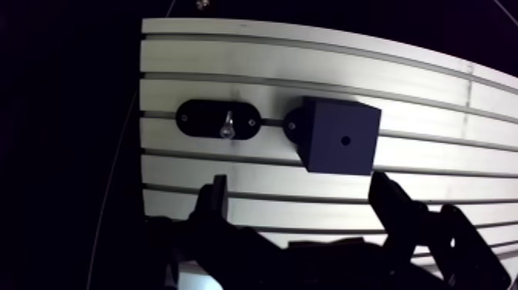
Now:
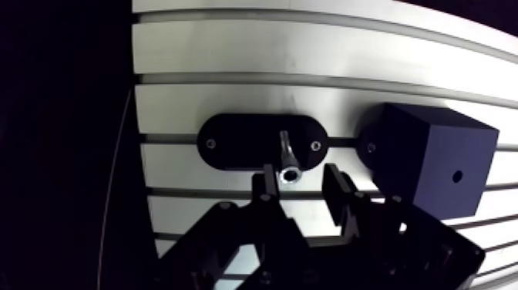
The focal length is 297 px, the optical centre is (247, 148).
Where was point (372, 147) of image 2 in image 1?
[292, 126]
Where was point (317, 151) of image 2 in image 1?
[253, 126]
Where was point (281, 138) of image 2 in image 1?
[227, 115]
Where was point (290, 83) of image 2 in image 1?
[237, 82]
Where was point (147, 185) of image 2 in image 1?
[142, 146]
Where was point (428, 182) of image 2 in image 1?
[319, 142]
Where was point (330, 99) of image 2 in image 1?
[263, 93]
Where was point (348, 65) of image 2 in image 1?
[275, 71]
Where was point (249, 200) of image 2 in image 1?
[209, 160]
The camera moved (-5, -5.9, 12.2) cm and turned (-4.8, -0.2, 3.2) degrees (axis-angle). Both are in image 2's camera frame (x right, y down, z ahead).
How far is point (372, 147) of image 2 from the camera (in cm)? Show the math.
Same point in image 1: (292, 126)
Lens distortion: too large to triangulate
Depth by eye ~ 23.2 cm
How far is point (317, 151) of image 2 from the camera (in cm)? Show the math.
Same point in image 1: (253, 126)
Lens distortion: small
Without the rotation = (253, 126) rotated by (4.8, 0.2, -3.2) degrees = (252, 100)
Parallax in x = 252 - 317 = -65 px
Pixels from centre = 252 - 247 = 5 px
Depth = (focal length * move right - pixels from centre * move ahead) / parallax = (297 * (-5) - 5 * 12.2) / (-65) = (-1485 - 61) / (-65) = -1546 / (-65) = 23.8 cm
